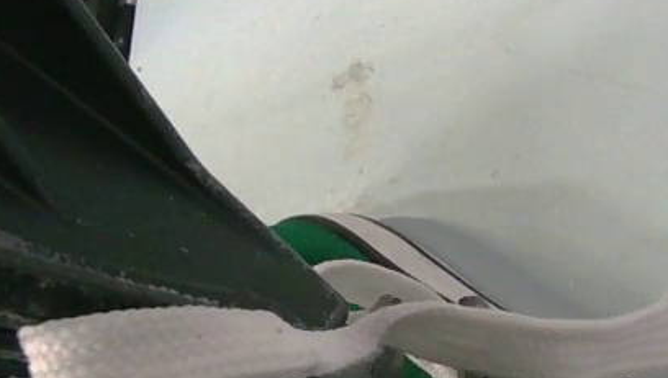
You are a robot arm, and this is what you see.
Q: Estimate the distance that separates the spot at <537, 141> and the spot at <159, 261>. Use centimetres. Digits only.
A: 13.7
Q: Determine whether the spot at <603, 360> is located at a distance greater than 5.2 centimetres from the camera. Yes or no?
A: yes
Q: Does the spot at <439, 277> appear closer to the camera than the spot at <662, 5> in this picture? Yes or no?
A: no
